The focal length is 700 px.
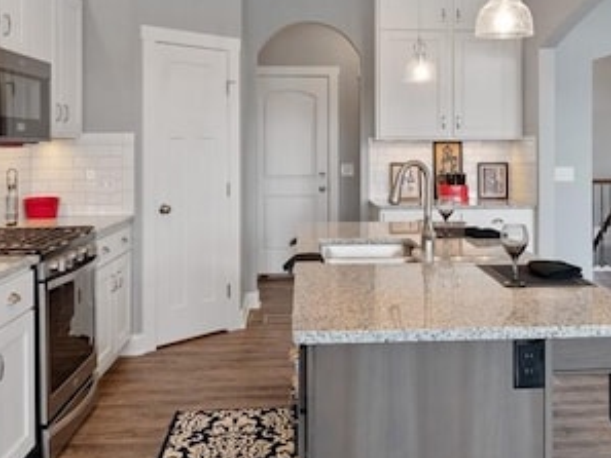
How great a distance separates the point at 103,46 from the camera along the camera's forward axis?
4.62 m

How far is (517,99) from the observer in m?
5.56

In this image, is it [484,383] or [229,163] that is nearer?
[484,383]

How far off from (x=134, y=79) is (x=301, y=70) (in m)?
3.08

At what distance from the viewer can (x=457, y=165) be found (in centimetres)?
584

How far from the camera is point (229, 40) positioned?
16.8 ft

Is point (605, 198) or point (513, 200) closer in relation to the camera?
point (513, 200)

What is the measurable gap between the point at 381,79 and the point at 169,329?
2.50 metres

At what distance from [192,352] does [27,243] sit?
183 cm

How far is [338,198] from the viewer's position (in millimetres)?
7586

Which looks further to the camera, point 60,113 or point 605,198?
point 605,198

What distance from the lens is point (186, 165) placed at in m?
4.95

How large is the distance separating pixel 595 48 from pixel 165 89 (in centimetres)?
354

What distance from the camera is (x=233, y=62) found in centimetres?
515

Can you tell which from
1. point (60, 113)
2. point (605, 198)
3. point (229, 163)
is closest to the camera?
point (60, 113)

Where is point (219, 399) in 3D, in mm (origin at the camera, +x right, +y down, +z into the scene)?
(-448, 896, 3903)

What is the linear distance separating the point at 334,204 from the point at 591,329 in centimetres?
591

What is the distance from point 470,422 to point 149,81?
3.54 metres

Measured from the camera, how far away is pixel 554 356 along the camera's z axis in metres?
1.81

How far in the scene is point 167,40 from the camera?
476 centimetres

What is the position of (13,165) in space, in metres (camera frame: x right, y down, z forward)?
(-1.70, -0.39, 4.25)

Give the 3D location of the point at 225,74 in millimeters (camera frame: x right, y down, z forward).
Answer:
(-584, -1149, 5126)

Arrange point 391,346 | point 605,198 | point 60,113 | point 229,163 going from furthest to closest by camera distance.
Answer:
point 605,198 > point 229,163 > point 60,113 > point 391,346
